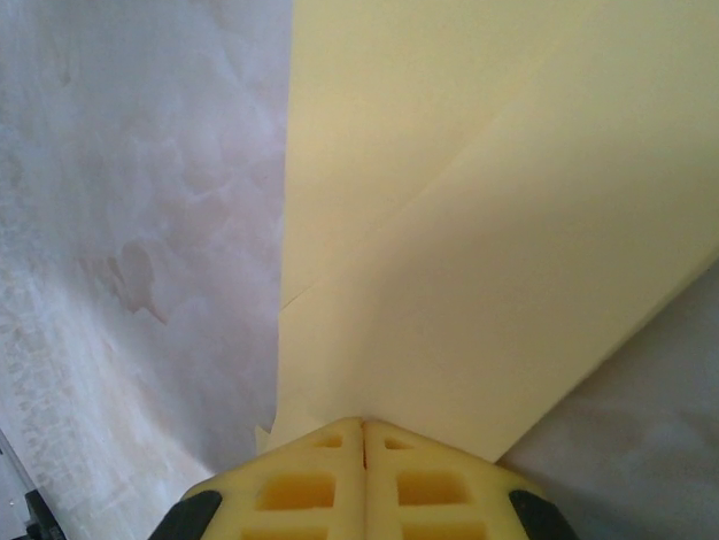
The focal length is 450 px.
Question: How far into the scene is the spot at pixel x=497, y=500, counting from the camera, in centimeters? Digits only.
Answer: 6.1

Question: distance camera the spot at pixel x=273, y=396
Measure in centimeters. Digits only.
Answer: 11.4

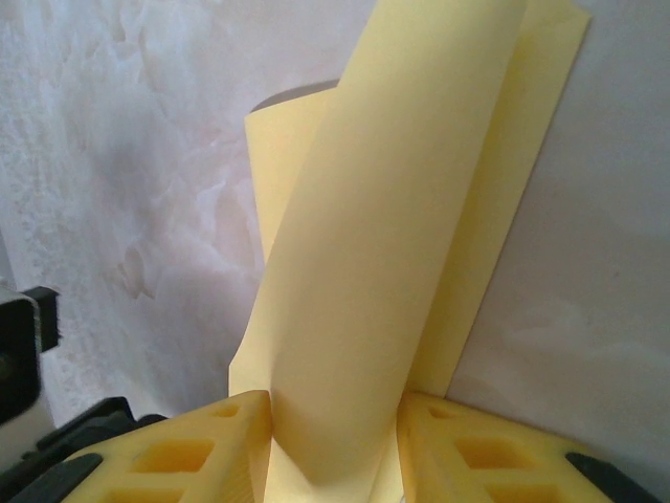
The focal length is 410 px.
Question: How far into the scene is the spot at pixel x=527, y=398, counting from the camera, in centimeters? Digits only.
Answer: 7.2

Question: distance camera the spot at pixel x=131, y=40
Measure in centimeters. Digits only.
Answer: 15.3

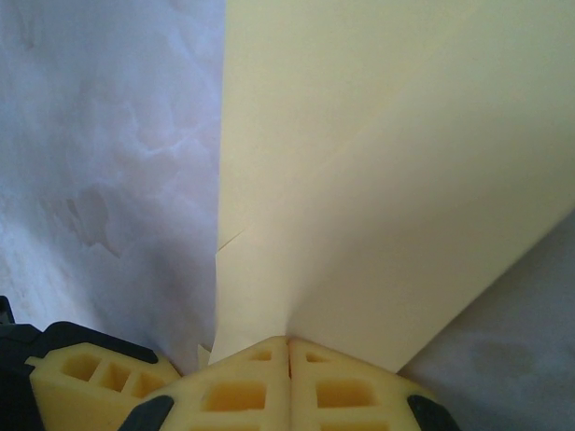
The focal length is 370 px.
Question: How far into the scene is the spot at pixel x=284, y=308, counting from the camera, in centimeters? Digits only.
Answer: 9.0

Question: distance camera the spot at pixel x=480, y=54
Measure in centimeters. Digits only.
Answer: 5.3

